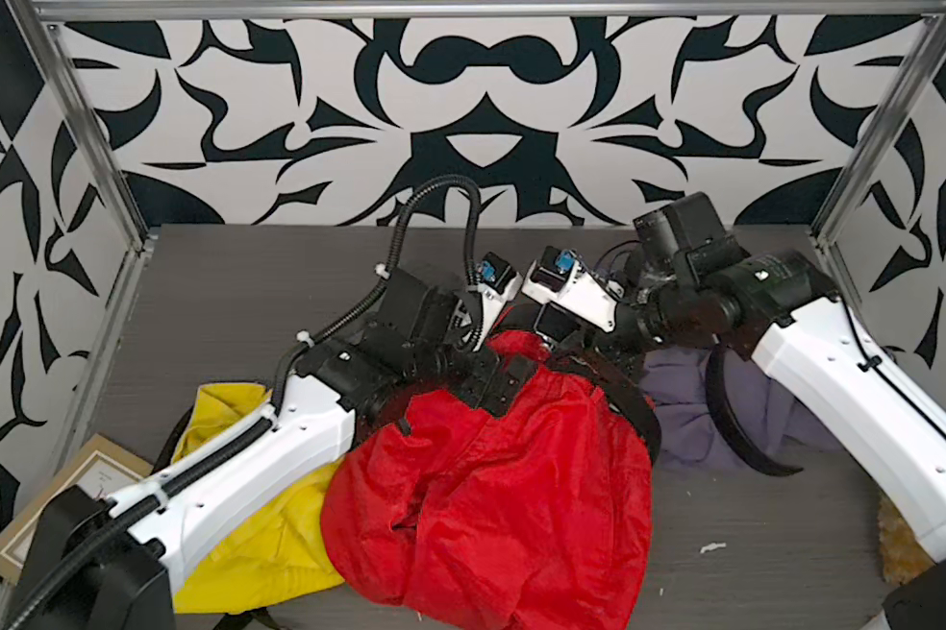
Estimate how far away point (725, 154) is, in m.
1.17
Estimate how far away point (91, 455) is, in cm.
95.0
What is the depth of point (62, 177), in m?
1.06
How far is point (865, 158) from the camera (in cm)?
112.6
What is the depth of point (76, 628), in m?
0.45
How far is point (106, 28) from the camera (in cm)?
98.8
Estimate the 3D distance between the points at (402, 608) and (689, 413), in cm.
45.8
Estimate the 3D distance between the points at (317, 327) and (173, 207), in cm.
71.6
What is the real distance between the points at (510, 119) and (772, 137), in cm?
41.2
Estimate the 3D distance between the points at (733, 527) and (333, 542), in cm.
51.6
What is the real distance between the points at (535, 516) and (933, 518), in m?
0.36
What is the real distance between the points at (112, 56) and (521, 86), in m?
0.58
